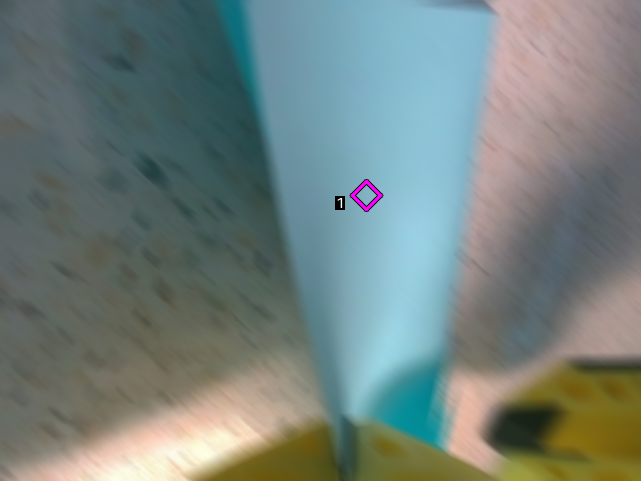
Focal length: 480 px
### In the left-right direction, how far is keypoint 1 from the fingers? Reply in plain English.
Estimate: 0.4 cm to the right.

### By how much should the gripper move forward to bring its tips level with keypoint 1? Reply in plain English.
That'd be 3.3 cm.

